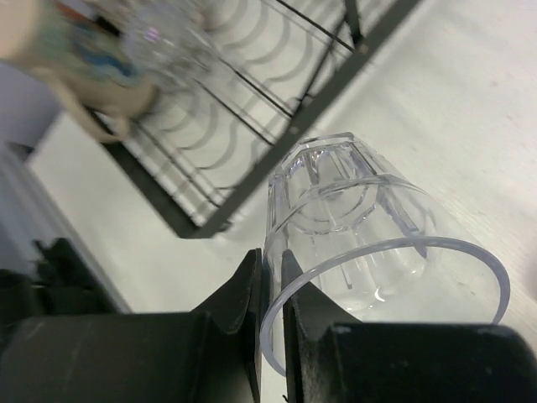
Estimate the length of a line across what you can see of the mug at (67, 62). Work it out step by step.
Real size ≈ 7.5 cm
Opposite edges: (49, 85), (98, 27)
Apparent size = √((98 − 49)² + (85 − 27)²) = 76 px
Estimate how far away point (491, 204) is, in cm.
29.5
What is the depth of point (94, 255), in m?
0.450
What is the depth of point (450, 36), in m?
0.317
